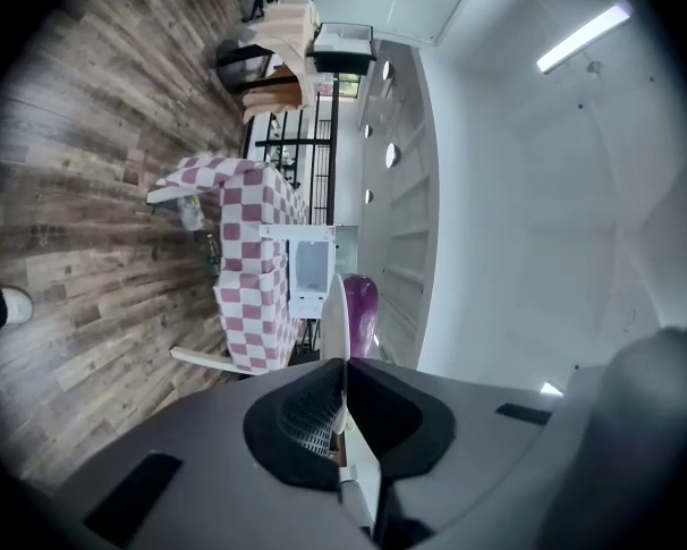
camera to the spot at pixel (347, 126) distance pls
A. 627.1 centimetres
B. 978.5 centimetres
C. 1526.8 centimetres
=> A.
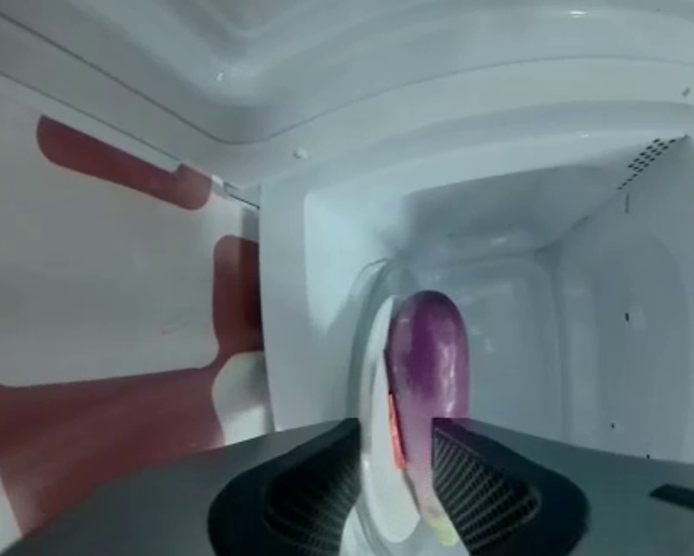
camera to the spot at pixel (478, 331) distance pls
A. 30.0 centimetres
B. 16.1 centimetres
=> A.
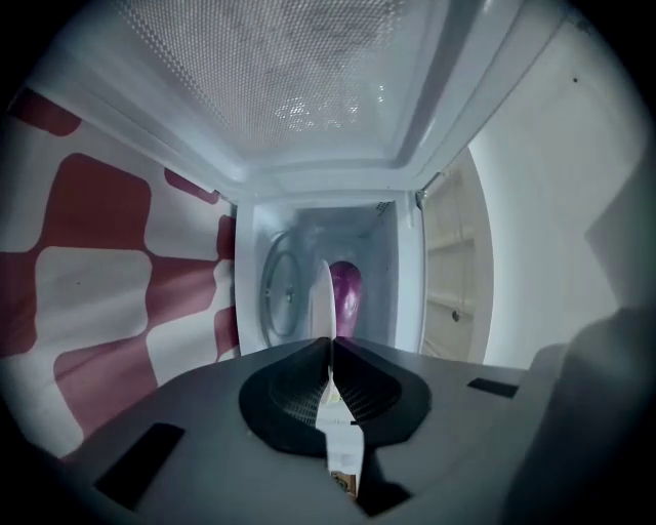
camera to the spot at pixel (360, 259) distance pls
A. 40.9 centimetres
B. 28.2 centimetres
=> A.
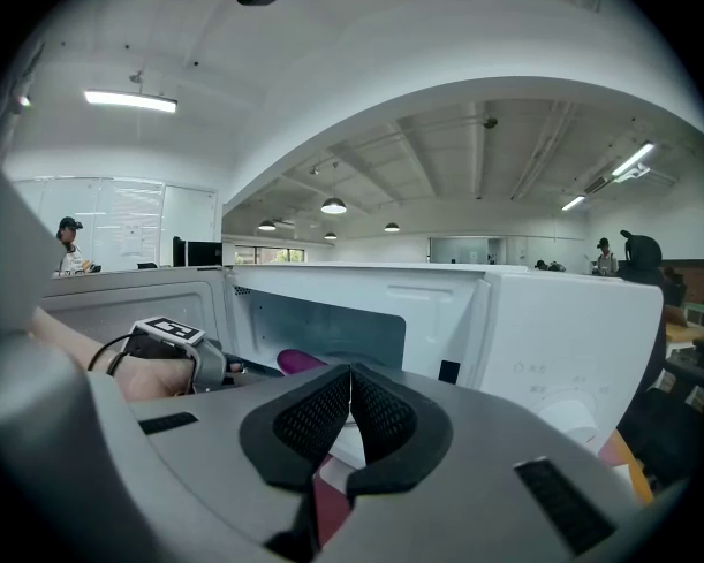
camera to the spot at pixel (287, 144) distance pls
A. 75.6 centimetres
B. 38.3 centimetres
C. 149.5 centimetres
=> C.
